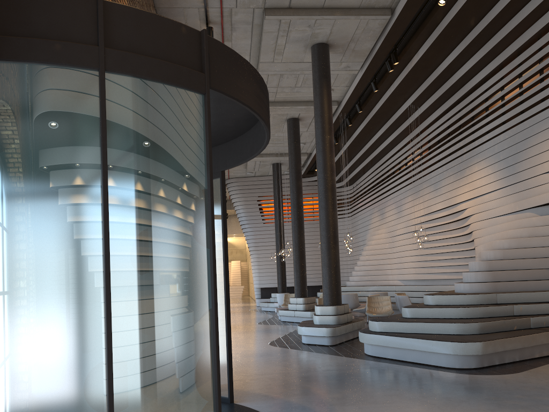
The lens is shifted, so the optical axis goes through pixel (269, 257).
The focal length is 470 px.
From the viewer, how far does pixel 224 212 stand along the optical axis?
5018 millimetres

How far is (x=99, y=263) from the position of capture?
7.80ft

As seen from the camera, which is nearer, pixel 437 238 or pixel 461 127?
pixel 461 127

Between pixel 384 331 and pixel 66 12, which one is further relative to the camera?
pixel 384 331

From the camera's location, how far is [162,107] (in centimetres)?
261

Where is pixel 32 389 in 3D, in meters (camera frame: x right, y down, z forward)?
(-1.12, 0.63, 2.25)

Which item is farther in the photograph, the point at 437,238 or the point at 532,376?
the point at 437,238

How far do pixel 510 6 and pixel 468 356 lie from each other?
229 inches

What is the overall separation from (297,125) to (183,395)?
40.6 feet

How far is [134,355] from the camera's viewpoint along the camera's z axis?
7.99ft

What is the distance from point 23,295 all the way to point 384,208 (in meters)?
15.3

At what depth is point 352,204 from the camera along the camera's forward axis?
70.5 ft

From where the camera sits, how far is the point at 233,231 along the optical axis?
34.8m

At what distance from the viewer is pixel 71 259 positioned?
233cm

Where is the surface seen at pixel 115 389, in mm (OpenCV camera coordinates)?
(-772, 664, 2377)

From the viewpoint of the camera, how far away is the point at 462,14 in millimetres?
8297

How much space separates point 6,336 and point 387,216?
593 inches

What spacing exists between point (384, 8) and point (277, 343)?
21.7 ft

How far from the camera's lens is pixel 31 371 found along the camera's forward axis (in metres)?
2.25

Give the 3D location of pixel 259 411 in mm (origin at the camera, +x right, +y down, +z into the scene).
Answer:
(-90, 1497, 4598)

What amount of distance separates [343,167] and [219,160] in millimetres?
15142

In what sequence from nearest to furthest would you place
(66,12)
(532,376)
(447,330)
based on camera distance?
(66,12) < (532,376) < (447,330)

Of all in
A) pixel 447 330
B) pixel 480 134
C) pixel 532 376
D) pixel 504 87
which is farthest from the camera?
pixel 480 134
